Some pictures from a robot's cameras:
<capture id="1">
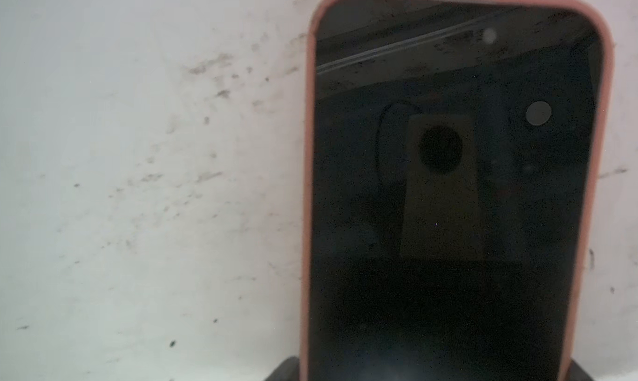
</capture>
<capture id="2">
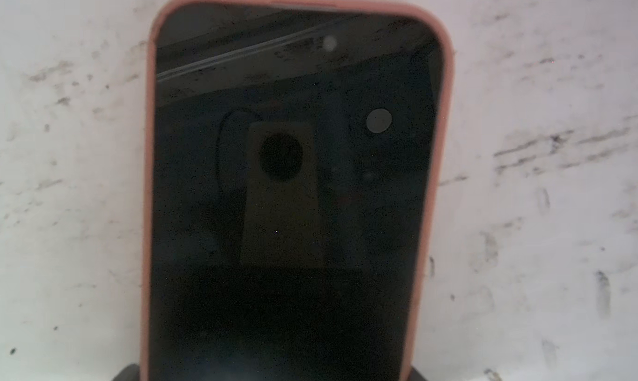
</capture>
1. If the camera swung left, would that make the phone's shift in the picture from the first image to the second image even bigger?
no
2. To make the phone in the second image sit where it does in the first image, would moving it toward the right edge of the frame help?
yes
